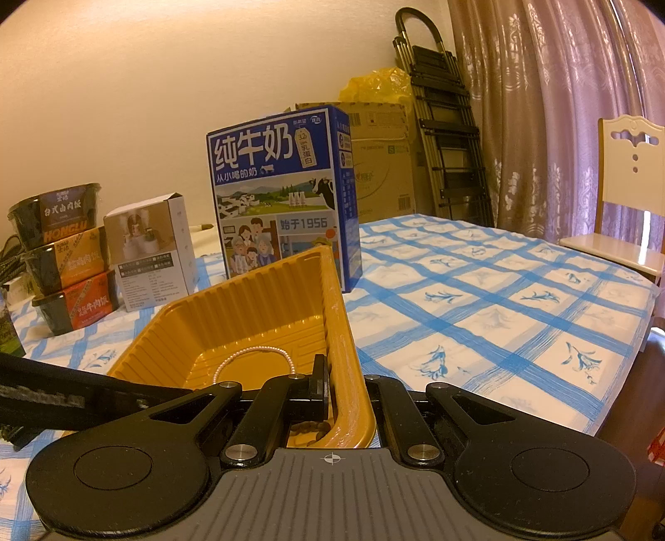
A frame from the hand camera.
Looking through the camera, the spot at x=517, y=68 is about 43.4in away.
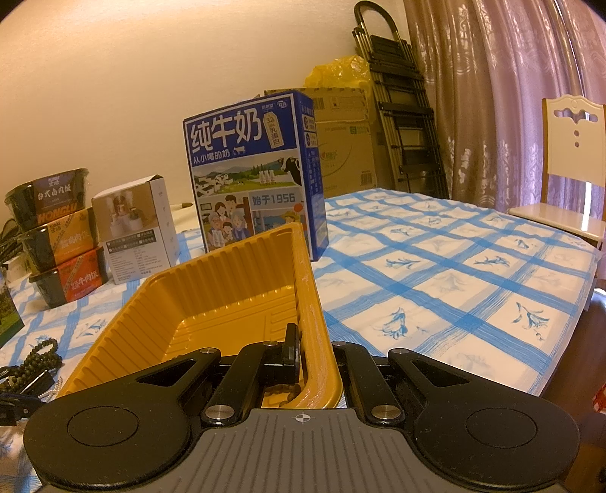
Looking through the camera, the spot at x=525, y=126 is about 38.2in away.
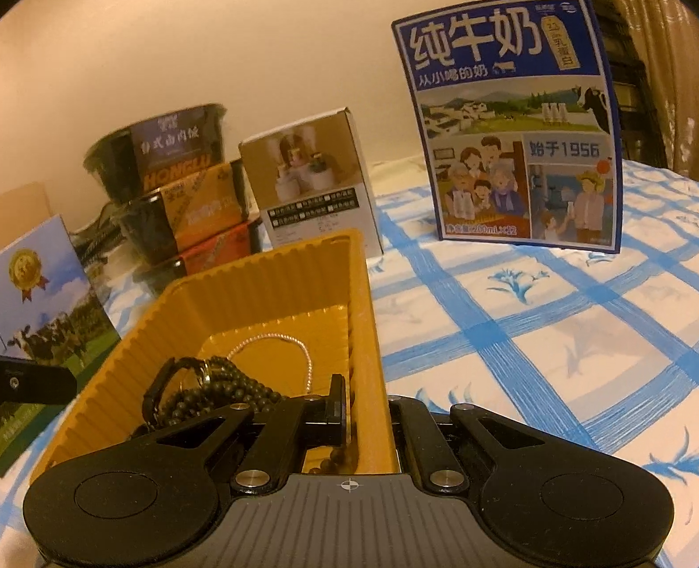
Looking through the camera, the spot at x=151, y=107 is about 37.1in away.
